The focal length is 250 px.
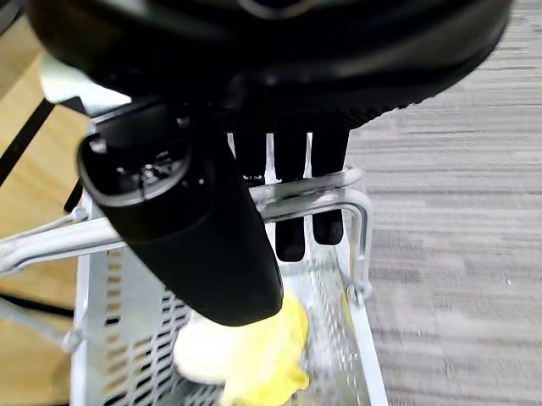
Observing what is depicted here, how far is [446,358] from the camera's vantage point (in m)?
0.507

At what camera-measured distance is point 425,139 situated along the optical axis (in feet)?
2.620

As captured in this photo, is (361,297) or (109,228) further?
(361,297)

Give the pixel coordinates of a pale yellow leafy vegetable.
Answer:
(254, 360)

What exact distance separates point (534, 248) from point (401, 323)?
1.194ft

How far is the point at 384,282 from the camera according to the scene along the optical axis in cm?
59.8

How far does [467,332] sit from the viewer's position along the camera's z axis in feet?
1.715

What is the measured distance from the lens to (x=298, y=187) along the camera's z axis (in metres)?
0.100

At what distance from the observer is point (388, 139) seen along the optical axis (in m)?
0.825

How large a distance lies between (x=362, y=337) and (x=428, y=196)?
0.634 meters

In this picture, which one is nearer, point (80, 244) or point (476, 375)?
point (80, 244)

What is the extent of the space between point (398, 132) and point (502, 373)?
26.38 inches

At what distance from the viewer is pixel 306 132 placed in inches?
3.37

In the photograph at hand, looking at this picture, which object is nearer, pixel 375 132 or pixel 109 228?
pixel 109 228

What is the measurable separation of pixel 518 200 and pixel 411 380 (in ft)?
1.732

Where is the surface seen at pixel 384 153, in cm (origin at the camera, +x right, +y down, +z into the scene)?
(35.9, -18.1, 79.9)

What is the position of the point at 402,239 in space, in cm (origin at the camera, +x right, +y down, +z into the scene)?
(33.5, 7.2, 64.5)

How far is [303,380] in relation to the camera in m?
0.308
